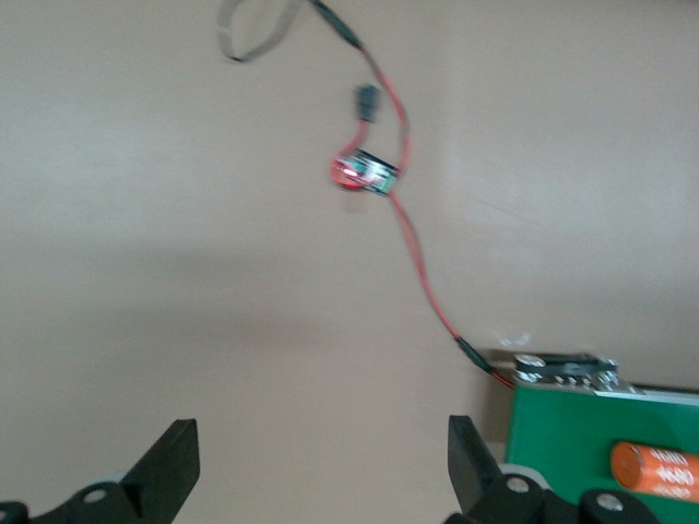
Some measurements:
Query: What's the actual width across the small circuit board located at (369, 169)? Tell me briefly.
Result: 33 mm, roughly.
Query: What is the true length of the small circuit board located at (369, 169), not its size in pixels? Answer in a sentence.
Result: It's about 62 mm long.
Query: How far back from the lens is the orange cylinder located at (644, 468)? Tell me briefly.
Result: Estimated at 410 mm.
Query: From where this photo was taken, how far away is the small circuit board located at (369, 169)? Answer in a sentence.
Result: It's about 470 mm away.
